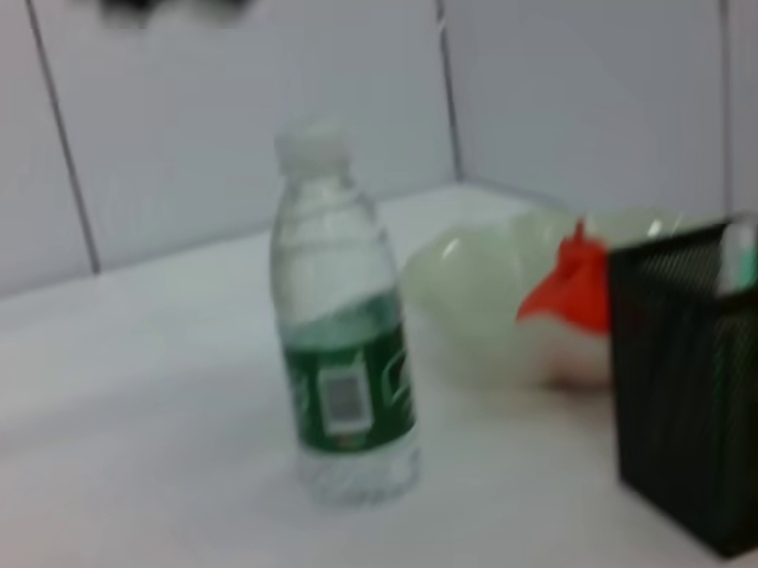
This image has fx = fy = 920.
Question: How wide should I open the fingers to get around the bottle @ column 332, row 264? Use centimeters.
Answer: 5.6 cm

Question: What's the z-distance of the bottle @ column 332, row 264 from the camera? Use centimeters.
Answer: 40.3 cm

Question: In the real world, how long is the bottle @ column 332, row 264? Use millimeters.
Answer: 177 mm

